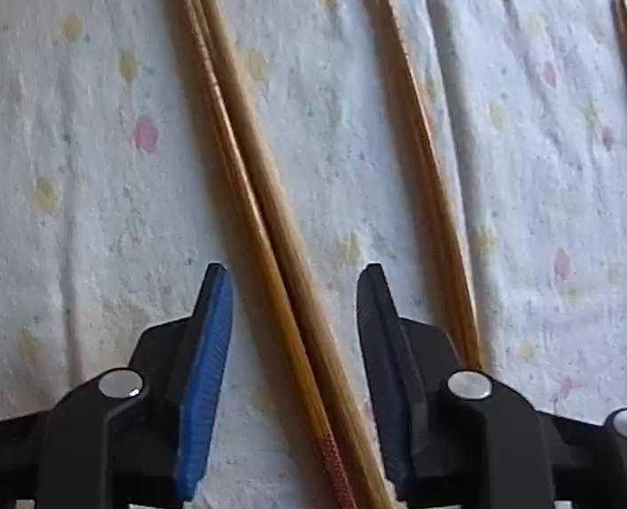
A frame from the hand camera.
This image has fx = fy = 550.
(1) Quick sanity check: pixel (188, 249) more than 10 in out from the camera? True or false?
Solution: False.
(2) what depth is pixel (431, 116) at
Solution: 0.168 m.
